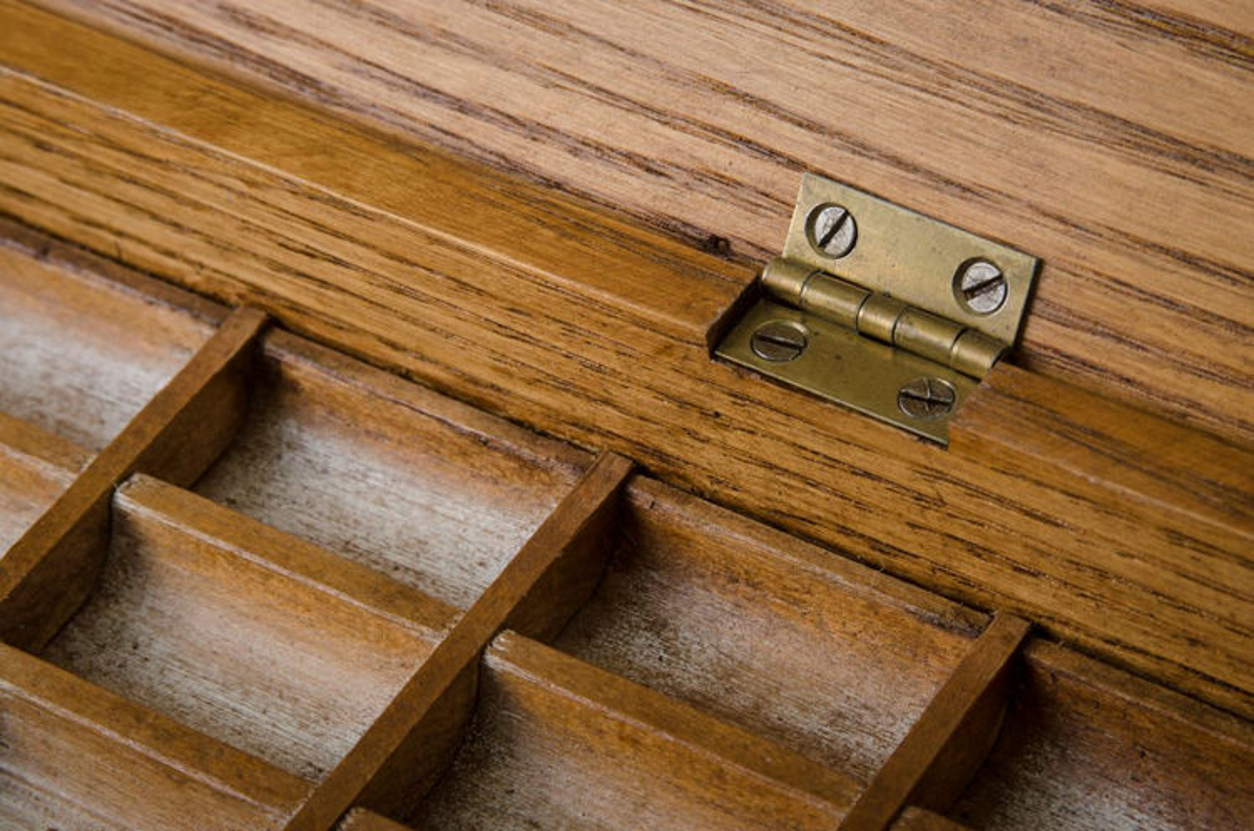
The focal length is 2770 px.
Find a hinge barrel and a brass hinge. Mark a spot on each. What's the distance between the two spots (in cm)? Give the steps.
Hinge barrel: pixel (881, 316), depth ≈ 26.8 cm
Brass hinge: pixel (883, 308), depth ≈ 26.9 cm
Gap across the image ≈ 0.1 cm
Depth gap = 26.9 − 26.8 = 0.1 cm
Total distance = √(gap across the image² + depth gap²) = √(0.1² + 0.1²) = 0.1 cm
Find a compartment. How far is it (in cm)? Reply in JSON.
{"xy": [766, 629], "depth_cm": 27.3}
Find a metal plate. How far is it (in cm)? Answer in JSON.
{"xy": [846, 367], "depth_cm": 26.7}
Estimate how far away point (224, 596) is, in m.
0.276
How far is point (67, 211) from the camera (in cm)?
30.3
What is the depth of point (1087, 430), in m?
0.255
